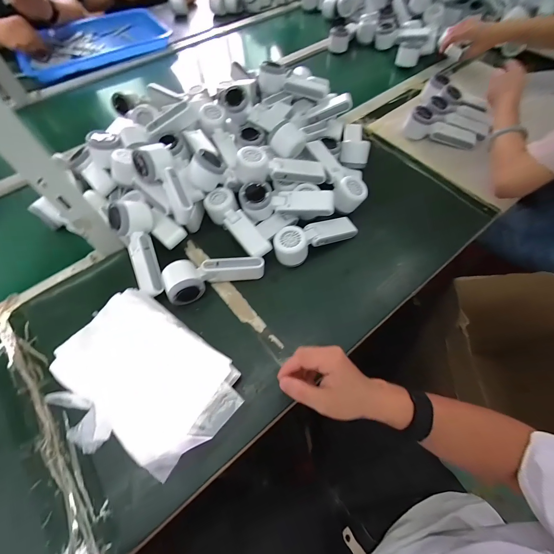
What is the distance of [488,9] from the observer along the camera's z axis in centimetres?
84.6

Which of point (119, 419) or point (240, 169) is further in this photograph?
point (240, 169)

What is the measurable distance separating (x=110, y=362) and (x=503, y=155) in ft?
2.566

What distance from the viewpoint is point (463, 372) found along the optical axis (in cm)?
59.2

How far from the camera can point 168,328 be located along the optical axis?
42.4 cm

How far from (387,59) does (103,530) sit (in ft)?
4.159

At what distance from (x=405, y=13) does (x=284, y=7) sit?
490 mm

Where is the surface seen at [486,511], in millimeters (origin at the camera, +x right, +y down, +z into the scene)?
(330, 369, 443)

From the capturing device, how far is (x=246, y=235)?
502 mm

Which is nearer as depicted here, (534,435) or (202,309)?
(534,435)

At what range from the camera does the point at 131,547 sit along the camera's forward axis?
1.087 feet

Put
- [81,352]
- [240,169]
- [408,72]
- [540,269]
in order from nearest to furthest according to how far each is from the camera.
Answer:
[81,352]
[240,169]
[540,269]
[408,72]

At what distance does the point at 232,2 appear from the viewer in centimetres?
106.1

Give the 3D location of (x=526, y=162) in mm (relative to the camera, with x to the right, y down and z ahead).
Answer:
(435, -200, 490)

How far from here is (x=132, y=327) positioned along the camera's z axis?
42.2 centimetres

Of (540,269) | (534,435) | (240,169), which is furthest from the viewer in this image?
(540,269)

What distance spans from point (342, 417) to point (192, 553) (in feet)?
1.692

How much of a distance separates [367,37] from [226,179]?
79.5cm

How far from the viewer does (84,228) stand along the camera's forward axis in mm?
454

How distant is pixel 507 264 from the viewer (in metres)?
0.750

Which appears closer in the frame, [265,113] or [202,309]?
[202,309]

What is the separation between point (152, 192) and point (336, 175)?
1.154 ft

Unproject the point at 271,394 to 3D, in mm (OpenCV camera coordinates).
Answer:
(-7, 174, 414)
